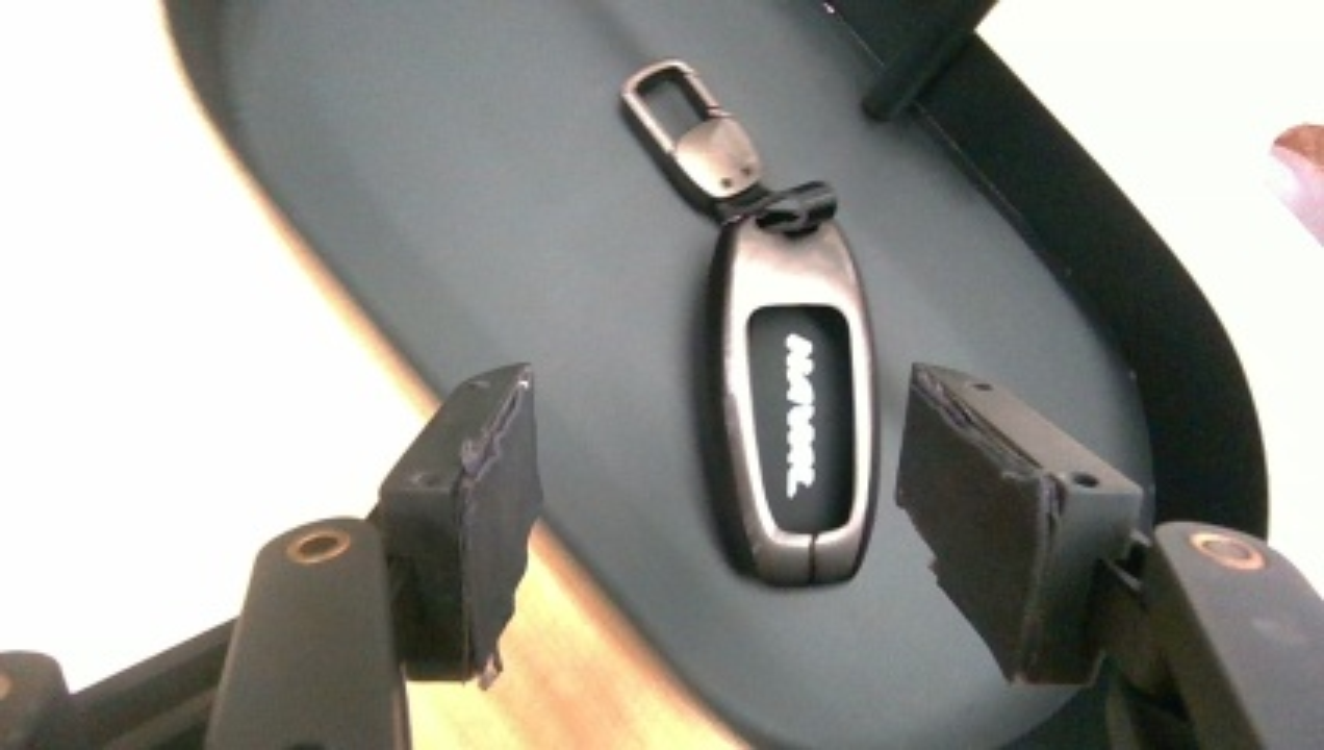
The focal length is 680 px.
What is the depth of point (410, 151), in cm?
17.4
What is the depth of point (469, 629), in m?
0.071
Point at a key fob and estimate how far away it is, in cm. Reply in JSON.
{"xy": [791, 382], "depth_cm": 16.2}
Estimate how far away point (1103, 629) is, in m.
0.068
